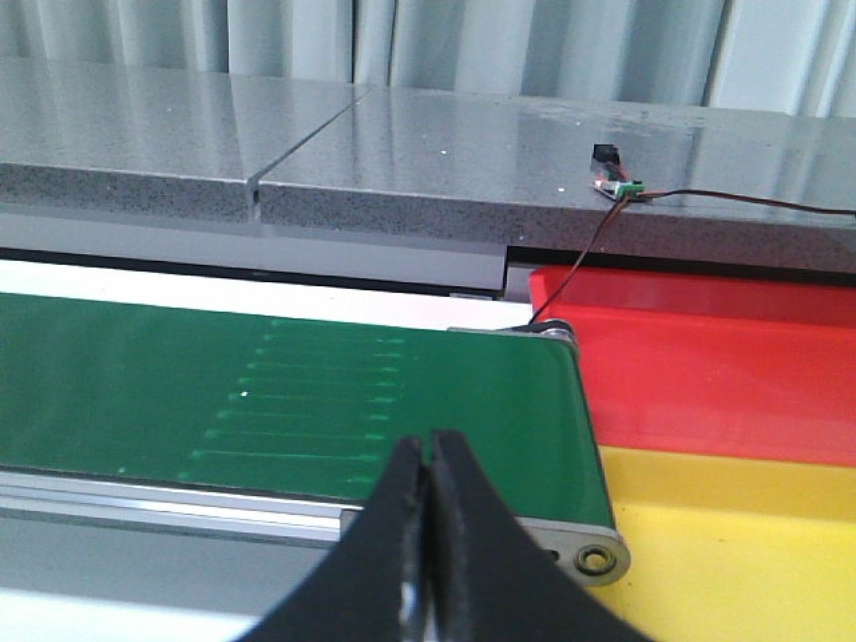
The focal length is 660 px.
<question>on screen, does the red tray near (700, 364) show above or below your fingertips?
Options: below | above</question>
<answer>above</answer>
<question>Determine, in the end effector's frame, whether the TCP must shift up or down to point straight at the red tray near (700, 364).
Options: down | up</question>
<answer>down</answer>
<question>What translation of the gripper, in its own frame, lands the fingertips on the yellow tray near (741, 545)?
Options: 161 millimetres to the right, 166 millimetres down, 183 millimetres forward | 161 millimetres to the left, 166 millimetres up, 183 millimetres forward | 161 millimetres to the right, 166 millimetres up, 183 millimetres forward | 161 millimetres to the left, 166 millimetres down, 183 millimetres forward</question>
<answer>161 millimetres to the right, 166 millimetres down, 183 millimetres forward</answer>
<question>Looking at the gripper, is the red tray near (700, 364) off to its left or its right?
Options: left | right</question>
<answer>right</answer>
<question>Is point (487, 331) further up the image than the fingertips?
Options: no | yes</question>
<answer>yes</answer>
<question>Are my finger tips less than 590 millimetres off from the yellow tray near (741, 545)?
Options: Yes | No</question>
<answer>Yes</answer>
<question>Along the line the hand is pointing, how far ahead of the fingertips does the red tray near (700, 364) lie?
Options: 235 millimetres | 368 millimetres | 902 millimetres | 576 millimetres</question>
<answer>368 millimetres</answer>
